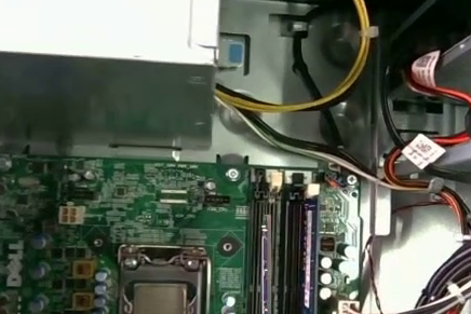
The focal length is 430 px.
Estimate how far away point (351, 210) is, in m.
0.263
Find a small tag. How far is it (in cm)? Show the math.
Position in the image: (421, 151)
Opposite edges: (412, 140), (433, 161)
Span in pixels = √((433 - 412)² + (161 - 140)²) = 30 px
True span ≈ 1.4 cm
Distance from the camera = focal length × true span / span in pixels = 430 × 1.4 / 30 = 20.1 cm
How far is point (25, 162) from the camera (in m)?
0.246
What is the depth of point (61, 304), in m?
0.245
